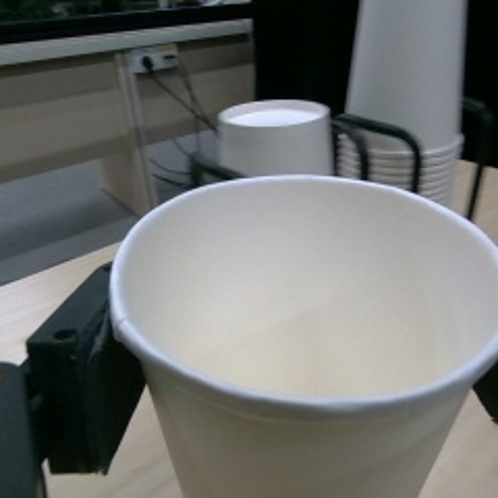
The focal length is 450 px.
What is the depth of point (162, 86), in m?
1.601
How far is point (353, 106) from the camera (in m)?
0.273
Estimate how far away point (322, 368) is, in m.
0.114
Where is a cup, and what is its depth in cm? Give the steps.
Position in the image: (274, 131)
Edges: (220, 137), (330, 137)
Span in pixels = 330 - 220 = 110 px
Actual span: about 5.4 cm
Distance = focal length * actual span / span in pixels = 450 * 5.4 / 110 = 22.1 cm
